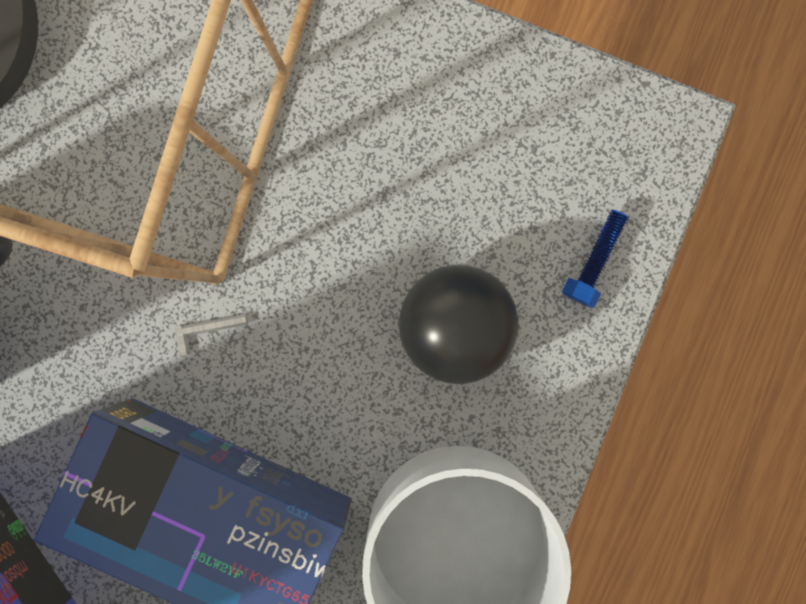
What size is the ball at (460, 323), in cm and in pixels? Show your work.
Physical size ≈ 5.5 cm
Opposite edges: (401, 335), (517, 312)
Apparent size = √((517 - 401)² + (335 - 312)²) = 118 px
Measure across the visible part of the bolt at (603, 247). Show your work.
Physical size ≈ 4.9 cm
Opposite edges: (576, 301), (621, 212)
Apparent size = √((621 - 576)² + (301 - 212)²) = 100 px
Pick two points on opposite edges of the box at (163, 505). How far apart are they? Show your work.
Physical size ≈ 11.9 cm
Opposite edges: (69, 462), (321, 578)
Apparent size = √((321 - 69)² + (578 - 462)²) = 277 px
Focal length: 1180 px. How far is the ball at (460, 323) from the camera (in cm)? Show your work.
Distance = focal length × physical size / apparent size = 1180 × 5.5 / 118 = 55.0 cm
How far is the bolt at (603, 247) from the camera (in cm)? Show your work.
Distance = focal length × physical size / apparent size = 1180 × 4.9 / 100 = 57.8 cm
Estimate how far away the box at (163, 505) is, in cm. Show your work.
Distance = focal length × physical size / apparent size = 1180 × 11.9 / 277 = 50.7 cm
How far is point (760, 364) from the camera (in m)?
1.443
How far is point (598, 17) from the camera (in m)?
1.443
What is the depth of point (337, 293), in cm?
58.6
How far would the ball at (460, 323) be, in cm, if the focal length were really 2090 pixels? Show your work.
Distance = focal length × physical size / apparent size = 2090 × 5.5 / 118 = 97.4 cm
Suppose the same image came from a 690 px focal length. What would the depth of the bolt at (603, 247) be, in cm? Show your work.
Distance = focal length × physical size / apparent size = 690 × 4.9 / 100 = 33.8 cm
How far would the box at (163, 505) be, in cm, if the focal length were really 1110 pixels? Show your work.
Distance = focal length × physical size / apparent size = 1110 × 11.9 / 277 = 47.7 cm
